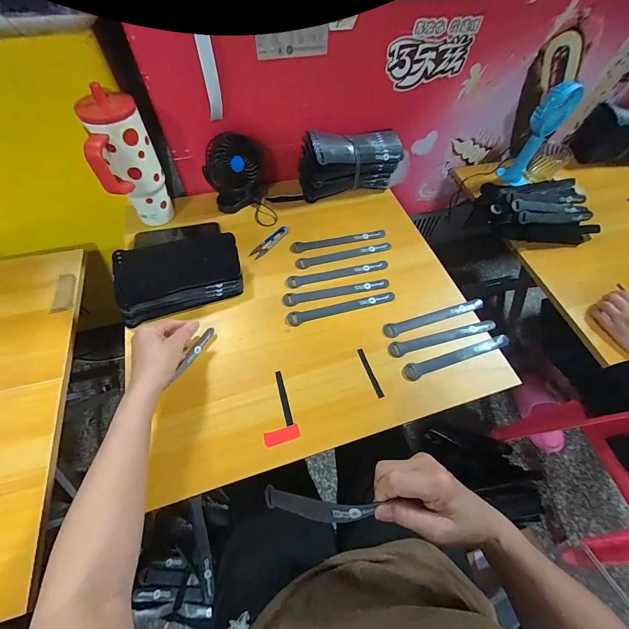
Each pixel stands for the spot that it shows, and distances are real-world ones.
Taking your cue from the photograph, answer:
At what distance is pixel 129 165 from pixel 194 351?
0.335 metres

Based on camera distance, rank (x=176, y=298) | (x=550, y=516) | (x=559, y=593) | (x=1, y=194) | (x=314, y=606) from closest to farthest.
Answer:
(x=559, y=593) < (x=314, y=606) < (x=176, y=298) < (x=1, y=194) < (x=550, y=516)

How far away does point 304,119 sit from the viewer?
0.619 metres

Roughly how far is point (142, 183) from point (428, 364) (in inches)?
23.31

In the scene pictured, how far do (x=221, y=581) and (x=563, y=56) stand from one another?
3.843ft

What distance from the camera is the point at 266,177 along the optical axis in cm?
67.9

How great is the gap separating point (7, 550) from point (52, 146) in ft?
2.243

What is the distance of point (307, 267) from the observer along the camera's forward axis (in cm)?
59.0

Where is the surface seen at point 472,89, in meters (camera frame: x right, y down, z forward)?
(0.344, -0.491, 0.663)

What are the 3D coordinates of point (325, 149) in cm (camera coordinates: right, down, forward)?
(2.3, -33.3, 61.6)

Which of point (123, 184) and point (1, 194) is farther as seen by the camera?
point (1, 194)

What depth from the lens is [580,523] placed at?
915 mm

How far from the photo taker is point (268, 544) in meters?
0.453

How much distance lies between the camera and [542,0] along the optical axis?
1.795 feet

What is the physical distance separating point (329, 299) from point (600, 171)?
2.903 ft

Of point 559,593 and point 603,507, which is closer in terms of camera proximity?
point 559,593

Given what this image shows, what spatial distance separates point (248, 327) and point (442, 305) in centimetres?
34.1

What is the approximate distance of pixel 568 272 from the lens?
2.125 ft

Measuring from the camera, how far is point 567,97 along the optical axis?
61.6cm

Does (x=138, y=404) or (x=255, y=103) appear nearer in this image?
(x=138, y=404)

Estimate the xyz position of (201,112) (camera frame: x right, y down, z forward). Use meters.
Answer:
(-0.207, -0.371, 0.559)

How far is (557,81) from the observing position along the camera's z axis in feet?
2.202

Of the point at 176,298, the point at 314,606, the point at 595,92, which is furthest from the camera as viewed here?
the point at 595,92
